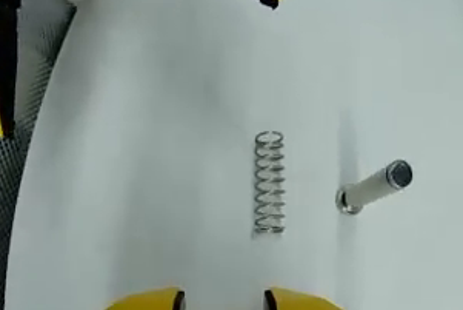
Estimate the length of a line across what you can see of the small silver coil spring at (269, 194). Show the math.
True size ≈ 5.5 cm
Opposite edges: (269, 131), (269, 232)
Size in pixels = 232 - 131 = 101 px
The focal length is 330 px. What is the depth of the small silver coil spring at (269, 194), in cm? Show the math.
Distance = focal length × true size / size in pixels = 330 × 5.5 / 101 = 18.0 cm
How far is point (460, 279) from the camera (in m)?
0.15
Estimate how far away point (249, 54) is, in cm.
20.0
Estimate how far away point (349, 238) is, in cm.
16.1
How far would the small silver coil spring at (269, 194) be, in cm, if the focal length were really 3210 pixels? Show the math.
Distance = focal length × true size / size in pixels = 3210 × 5.5 / 101 = 174.8 cm
